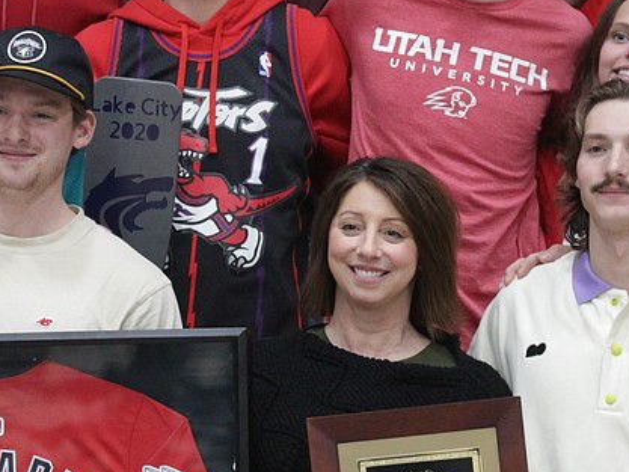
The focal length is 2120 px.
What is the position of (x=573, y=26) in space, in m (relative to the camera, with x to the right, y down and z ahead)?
(0.69, -0.56, 5.58)

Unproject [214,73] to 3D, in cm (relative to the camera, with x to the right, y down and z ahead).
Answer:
(-25, -41, 539)

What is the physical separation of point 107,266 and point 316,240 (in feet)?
1.56

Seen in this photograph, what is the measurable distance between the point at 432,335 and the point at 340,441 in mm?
461

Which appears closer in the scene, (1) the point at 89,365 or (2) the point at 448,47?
(1) the point at 89,365

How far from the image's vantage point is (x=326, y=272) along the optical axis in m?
4.89

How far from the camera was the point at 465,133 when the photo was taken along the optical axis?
542 centimetres

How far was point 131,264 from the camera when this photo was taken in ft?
15.9

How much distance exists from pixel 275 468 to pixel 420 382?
37 centimetres

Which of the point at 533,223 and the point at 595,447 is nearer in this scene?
the point at 595,447

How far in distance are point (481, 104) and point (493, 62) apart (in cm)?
13

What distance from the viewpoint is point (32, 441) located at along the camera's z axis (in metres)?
4.52

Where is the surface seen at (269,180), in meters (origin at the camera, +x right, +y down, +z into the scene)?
(-0.11, -0.14, 5.35)

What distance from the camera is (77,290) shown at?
188 inches

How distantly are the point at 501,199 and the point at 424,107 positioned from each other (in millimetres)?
309

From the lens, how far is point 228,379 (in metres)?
4.50

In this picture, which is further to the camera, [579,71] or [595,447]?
[579,71]

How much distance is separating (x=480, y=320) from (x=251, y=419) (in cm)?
84

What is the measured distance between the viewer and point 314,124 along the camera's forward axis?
553 cm

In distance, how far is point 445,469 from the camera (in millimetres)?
4489

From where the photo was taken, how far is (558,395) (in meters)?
4.72
